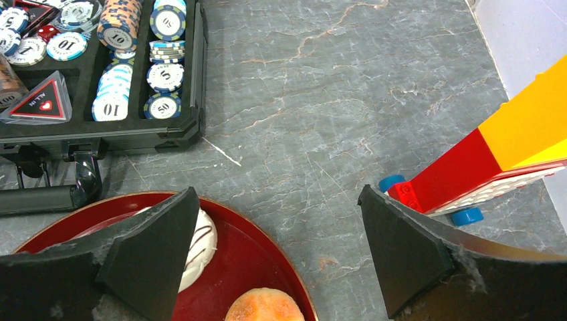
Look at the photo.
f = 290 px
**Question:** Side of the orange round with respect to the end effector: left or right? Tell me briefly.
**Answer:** I'm going with left.

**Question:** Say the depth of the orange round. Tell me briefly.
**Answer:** It's 229 mm away.

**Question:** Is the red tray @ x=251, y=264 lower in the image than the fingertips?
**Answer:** Yes.

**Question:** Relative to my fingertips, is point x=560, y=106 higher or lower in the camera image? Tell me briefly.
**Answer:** In the camera image, point x=560, y=106 appears higher than the fingertips.

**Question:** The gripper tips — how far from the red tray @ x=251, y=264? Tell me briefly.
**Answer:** The red tray is 147 mm away.

